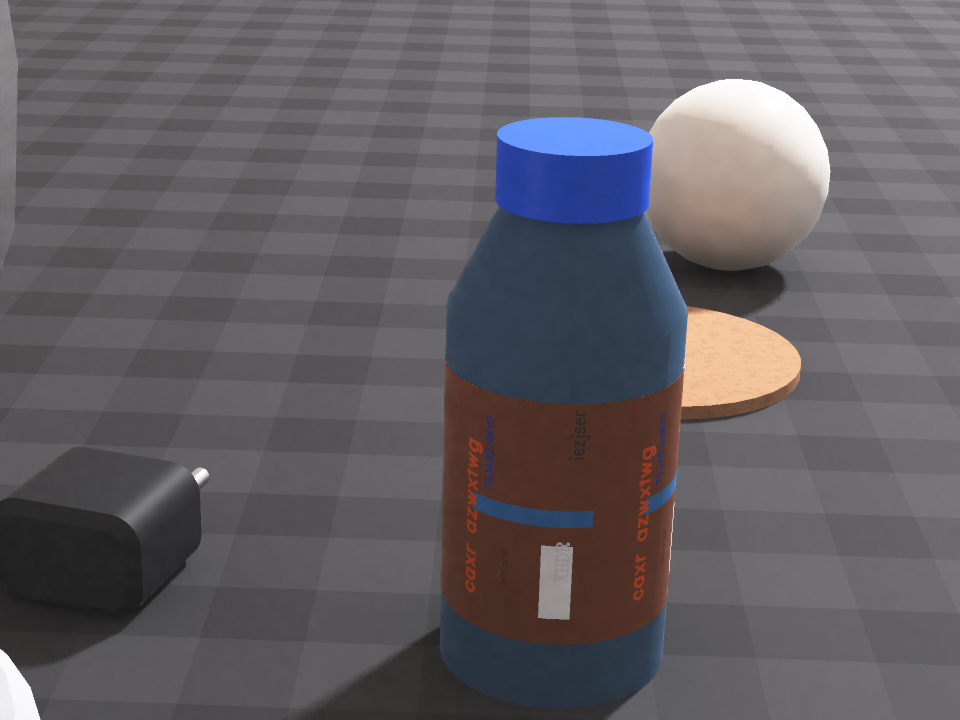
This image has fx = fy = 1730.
Work out how far the bottle at x=561, y=425 is from the camera's viewpoint.
32.9 cm

Estimate how far from the lens the plug at x=99, y=529 is.
37.3 cm

Check if the spot at x=738, y=654 is closer to camera than the ball at x=736, y=175. (yes/no)
Yes

In this picture, how far from the camera is the spot at x=426, y=402?
49.9 cm

Find the distance between the spot at x=785, y=197 and the camera.
58.1 cm

The spot at x=557, y=457 — depth?
33.2 cm

